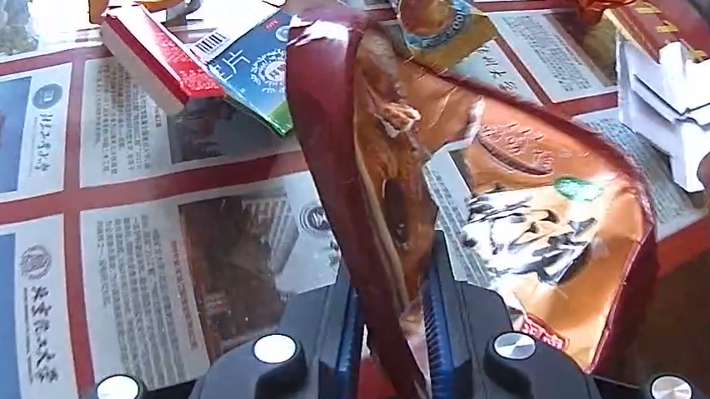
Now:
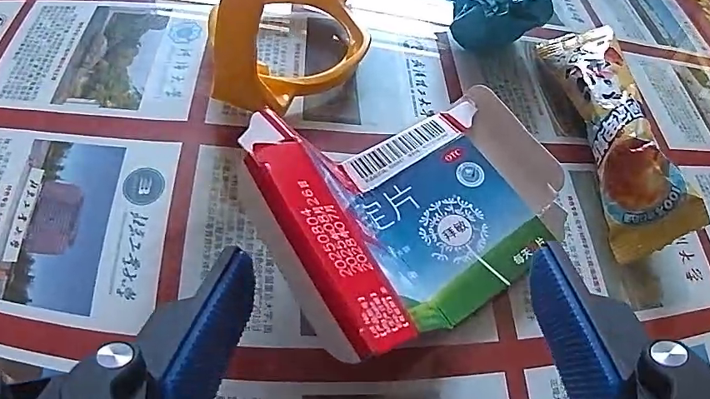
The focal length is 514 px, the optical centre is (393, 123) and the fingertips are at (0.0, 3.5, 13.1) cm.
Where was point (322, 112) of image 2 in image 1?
[175, 20]
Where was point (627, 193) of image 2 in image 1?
[420, 25]
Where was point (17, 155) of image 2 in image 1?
out of view
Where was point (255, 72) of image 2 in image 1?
out of view
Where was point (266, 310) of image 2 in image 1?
[144, 153]
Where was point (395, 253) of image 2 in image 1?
[234, 94]
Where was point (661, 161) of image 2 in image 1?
out of view
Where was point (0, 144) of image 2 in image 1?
out of view
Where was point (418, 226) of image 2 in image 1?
[250, 73]
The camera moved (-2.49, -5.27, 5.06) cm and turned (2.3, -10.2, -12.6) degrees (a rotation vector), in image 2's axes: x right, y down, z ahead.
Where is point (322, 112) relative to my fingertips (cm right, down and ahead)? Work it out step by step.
In image 1: (175, 20)
Lens distortion: too large to triangulate
Estimated depth ≈ 19.4 cm
Right of the camera = (x - centre x) × depth / focal length = (322 - 393) × 19.4 / 514 = -2.7 cm
Down from the camera = (y - centre y) × depth / focal length = (112 - 123) × 19.4 / 514 = -0.4 cm
Offset = (right, down, depth) - fingertips = (-2.7, -0.4, 19.4) - (0.0, 3.5, 13.1) = (-2.7, -3.9, 6.3) cm
Would closing now pinch that exact spot? no
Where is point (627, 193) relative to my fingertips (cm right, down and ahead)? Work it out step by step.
In image 1: (420, 25)
Lens distortion: large, but it mostly cancels out here
Without the rotation = (420, 25) rotated by (-2.3, 10.2, 12.6) degrees = (532, 62)
Disparity in y = 62 - 193 = -131 px
Pixels from centre = 62 - 123 = -61 px
Depth = (focal length × move down - pixels from centre × move ahead) / disparity = (514 × (-5.27) - (-61) × 5.06) / (-131) = (-2708.78 - (-308.66)) / (-131) = -2400.12 / (-131) = 18.3 cm
Right of the camera ≈ 9.0 cm
Down from the camera ≈ 2.7 cm
Offset = (right, down, depth) - fingertips = (9.0, 2.7, 18.3) - (0.0, 3.5, 13.1) = (9.0, -0.8, 5.2) cm
Would closing now pinch that exact spot? no
